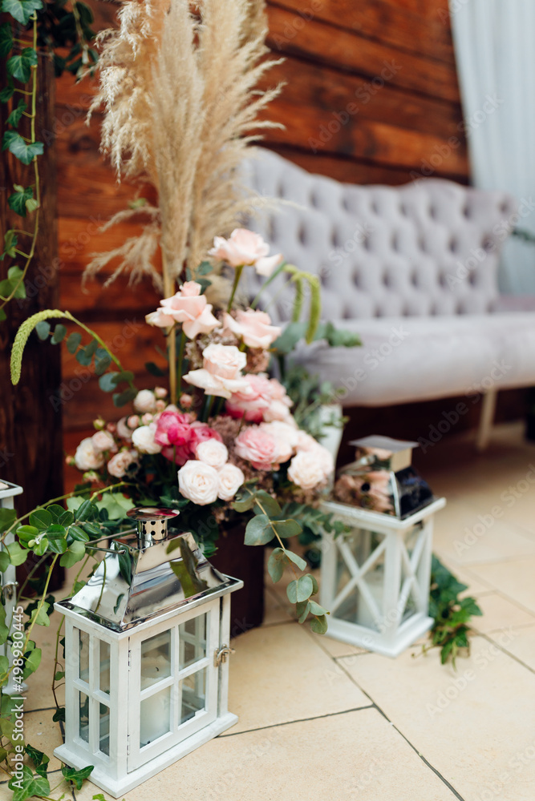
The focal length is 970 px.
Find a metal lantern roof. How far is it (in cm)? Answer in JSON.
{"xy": [148, 575], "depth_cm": 109.7}
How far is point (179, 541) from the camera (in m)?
1.13
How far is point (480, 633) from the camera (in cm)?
145.9
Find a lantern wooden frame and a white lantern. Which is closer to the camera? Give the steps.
Lantern wooden frame: pixel (393, 577), depth ≈ 137.6 cm
White lantern: pixel (146, 657), depth ≈ 111.9 cm
Comparison: 111.9 < 137.6
Closer to the camera: white lantern
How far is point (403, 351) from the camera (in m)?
1.69
